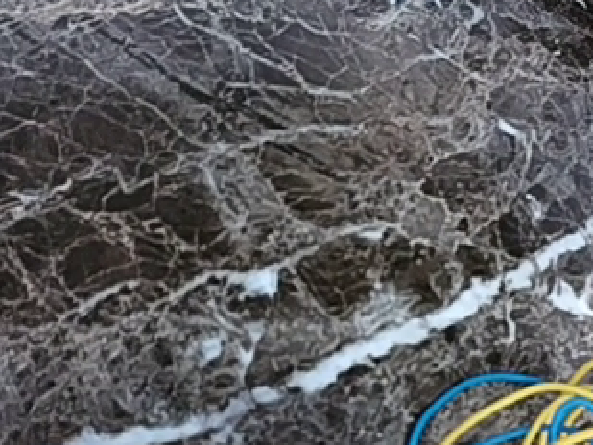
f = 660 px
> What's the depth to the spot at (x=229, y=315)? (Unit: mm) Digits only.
144
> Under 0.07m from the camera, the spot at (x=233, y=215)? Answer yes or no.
no
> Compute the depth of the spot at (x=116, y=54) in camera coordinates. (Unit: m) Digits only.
0.151
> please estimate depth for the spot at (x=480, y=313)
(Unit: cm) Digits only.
17.0
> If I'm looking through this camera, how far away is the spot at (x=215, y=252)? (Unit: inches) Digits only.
5.8
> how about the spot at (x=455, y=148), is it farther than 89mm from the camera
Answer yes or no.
yes
